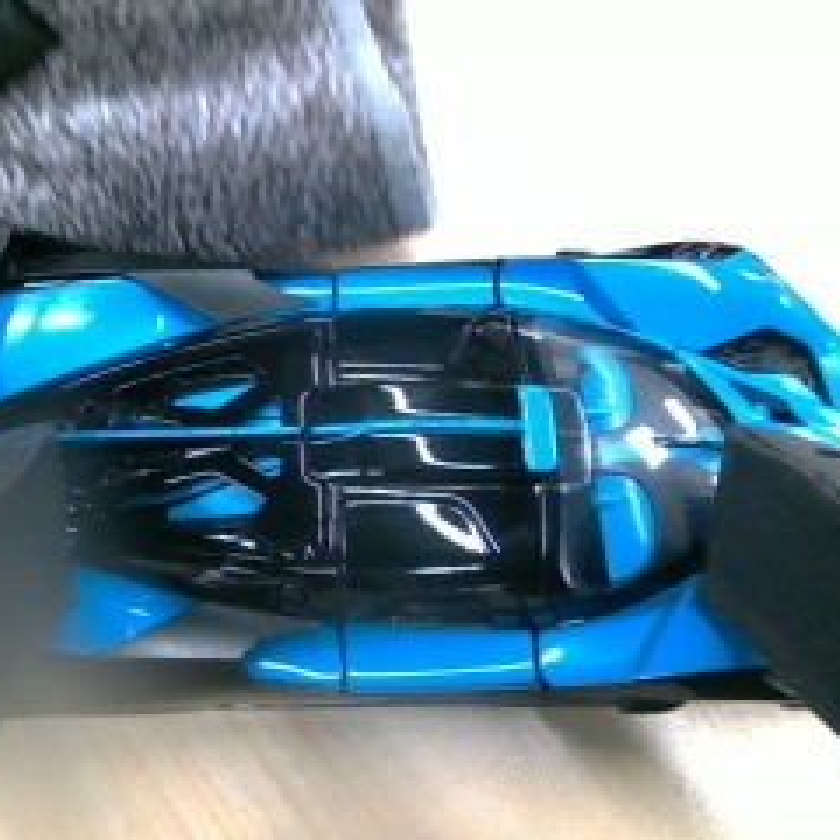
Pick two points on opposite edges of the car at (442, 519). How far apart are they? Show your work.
Physical span ≈ 6.2 cm
Edge pixels: (440, 699), (446, 265)
Span in the image = √((446 - 440)² + (699 - 265)²) = 434 px
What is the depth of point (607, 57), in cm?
16.2
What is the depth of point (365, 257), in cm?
14.4
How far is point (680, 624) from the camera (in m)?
0.10
